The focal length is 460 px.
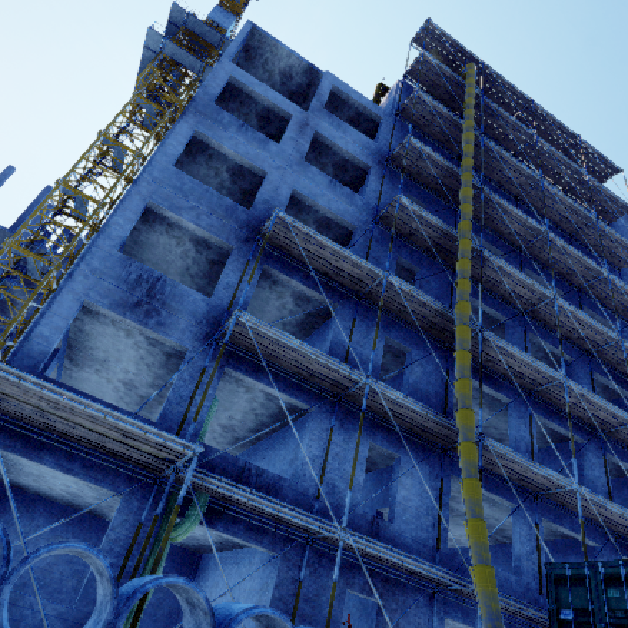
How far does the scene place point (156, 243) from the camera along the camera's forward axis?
15.8 metres

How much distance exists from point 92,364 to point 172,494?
23.5 ft

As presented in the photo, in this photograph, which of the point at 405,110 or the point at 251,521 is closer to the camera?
the point at 251,521

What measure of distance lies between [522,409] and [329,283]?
29.9ft

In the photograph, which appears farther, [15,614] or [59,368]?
[59,368]

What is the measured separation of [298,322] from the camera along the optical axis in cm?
1769

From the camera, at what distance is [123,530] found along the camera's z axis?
9.29 meters

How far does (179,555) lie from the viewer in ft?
54.4

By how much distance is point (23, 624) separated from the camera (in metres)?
7.76

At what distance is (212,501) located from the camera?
10504 millimetres

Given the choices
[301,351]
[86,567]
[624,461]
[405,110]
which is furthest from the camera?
[405,110]

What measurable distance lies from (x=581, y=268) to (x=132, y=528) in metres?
22.9

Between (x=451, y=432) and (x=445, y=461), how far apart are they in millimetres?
1539

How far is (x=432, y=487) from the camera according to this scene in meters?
14.0

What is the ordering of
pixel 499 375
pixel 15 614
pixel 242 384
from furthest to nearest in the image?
pixel 499 375 > pixel 242 384 > pixel 15 614

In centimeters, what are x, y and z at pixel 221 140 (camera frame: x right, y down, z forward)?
(-337, -616, 1648)

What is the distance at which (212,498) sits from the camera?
10.3 meters

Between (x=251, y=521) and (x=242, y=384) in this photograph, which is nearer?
(x=251, y=521)

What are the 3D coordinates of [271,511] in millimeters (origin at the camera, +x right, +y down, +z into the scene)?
(-917, 4150, 9363)

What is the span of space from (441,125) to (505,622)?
20.8 m

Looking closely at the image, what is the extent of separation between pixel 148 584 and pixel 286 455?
30.6ft

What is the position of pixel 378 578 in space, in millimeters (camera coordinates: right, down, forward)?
(1648, 6899, 11735)

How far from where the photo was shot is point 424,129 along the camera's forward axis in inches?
933
